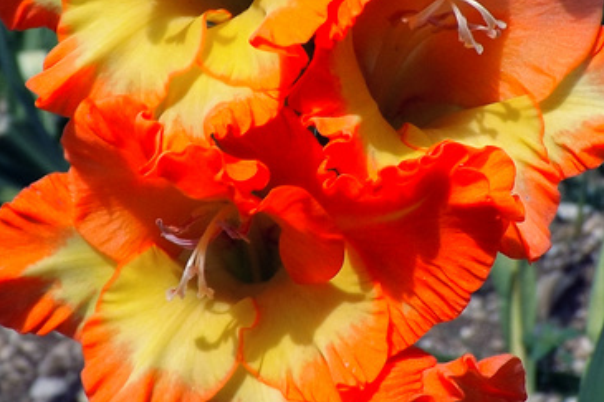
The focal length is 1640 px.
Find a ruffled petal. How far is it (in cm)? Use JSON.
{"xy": [35, 262], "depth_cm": 33.4}
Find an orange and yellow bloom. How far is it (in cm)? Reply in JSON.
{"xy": [290, 38], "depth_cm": 30.2}
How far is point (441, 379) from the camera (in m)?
0.31
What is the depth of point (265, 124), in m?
0.31
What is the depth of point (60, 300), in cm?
33.8
